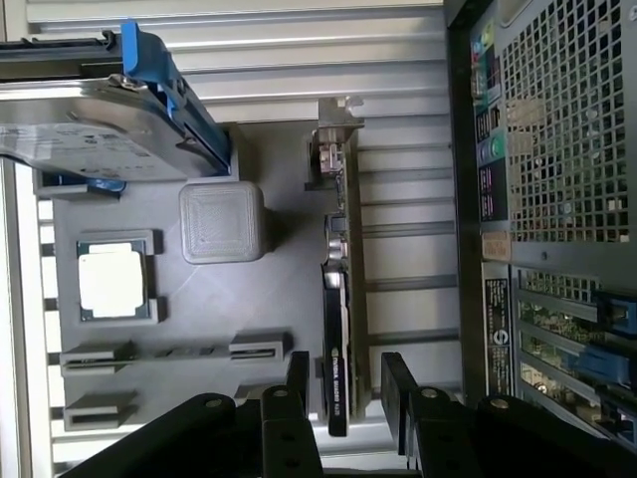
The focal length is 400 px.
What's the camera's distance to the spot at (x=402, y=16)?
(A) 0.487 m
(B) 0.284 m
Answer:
B
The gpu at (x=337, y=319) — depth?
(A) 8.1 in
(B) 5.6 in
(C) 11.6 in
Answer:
A
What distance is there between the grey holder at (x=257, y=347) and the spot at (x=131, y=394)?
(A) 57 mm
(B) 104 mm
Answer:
B
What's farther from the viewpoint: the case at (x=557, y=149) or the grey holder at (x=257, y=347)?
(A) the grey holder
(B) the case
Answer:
A
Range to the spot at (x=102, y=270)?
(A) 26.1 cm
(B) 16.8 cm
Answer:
A
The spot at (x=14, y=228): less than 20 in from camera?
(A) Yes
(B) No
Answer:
A
